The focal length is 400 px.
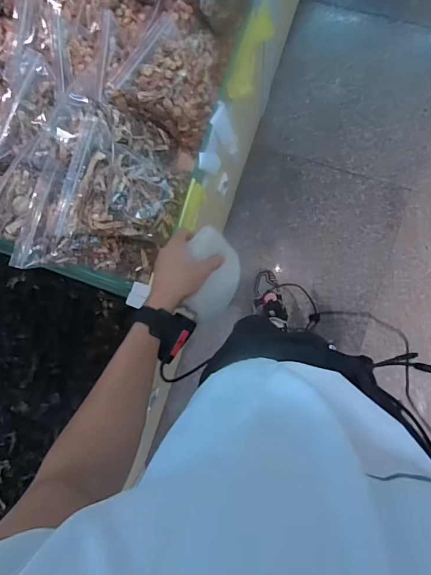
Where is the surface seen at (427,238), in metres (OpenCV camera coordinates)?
(0.765, -0.185, 1.466)

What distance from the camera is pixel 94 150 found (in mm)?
625

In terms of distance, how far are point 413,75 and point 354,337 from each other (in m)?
0.97

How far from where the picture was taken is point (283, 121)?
57.09 inches

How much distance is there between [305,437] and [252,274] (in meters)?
1.15

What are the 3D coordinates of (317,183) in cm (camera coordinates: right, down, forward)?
(38.0, -39.2, 147.7)

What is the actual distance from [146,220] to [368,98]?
116.8 cm

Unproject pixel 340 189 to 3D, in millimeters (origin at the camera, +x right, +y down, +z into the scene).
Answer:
(462, -368, 1473)

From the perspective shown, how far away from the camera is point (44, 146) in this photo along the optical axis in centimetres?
64.0

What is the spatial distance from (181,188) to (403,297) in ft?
3.58

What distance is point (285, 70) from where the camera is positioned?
4.660 ft

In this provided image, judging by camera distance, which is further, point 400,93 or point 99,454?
point 400,93

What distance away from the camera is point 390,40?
137.9 centimetres

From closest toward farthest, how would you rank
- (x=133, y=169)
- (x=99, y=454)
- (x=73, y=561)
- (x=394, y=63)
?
(x=73, y=561) < (x=99, y=454) < (x=133, y=169) < (x=394, y=63)

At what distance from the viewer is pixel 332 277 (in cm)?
149.7

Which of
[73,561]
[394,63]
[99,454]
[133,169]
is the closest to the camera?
[73,561]

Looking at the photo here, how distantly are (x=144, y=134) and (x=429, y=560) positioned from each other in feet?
2.27

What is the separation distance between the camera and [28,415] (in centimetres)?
74.9

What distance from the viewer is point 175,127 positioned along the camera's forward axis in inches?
28.66

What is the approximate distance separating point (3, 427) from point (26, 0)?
0.77 m

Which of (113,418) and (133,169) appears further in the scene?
(133,169)

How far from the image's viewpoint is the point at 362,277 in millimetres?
1486
